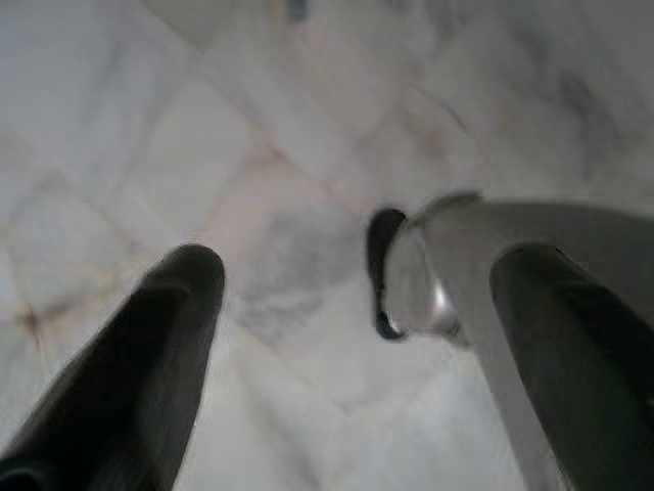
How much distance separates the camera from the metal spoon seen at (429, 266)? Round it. 27 centimeters, roughly.
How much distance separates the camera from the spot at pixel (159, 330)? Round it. 7 centimeters, roughly.
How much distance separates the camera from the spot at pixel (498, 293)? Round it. 10 centimeters, roughly.
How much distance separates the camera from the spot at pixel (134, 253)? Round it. 62 centimeters, roughly.
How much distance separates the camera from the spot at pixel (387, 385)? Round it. 61 centimeters, roughly.
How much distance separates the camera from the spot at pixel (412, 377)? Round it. 61 centimeters, roughly.
